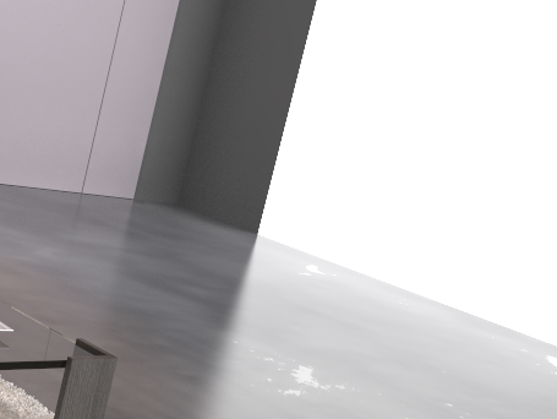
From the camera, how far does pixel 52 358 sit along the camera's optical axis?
2.60m

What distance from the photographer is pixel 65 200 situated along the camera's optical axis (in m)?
7.09

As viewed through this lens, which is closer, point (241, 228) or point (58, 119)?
point (58, 119)

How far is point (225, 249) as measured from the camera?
6.75m

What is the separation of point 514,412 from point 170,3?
173 inches

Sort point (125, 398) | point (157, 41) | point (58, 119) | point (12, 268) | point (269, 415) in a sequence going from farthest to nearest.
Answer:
point (157, 41) > point (58, 119) > point (12, 268) > point (269, 415) > point (125, 398)

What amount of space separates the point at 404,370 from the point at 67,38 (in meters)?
3.64

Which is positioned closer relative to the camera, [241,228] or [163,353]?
[163,353]

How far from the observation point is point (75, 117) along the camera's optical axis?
7.38 metres

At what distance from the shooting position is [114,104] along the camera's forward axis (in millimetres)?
7611

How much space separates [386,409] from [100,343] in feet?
3.51

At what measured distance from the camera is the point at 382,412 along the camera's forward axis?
3931 millimetres

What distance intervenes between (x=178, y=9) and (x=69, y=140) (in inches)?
50.7

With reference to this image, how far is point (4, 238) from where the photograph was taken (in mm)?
5314

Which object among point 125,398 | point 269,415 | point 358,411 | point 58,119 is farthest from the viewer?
point 58,119

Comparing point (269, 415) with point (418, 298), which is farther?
point (418, 298)

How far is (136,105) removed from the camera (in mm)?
7765

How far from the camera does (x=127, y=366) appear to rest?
3.66 meters

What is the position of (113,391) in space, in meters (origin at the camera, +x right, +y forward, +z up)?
(-0.52, 3.35, -0.57)

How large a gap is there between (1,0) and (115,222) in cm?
156

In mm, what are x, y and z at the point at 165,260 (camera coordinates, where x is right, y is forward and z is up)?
(-611, 5845, -276)

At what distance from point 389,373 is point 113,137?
12.2 feet

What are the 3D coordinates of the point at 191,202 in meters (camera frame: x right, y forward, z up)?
(-0.66, 8.25, 0.05)
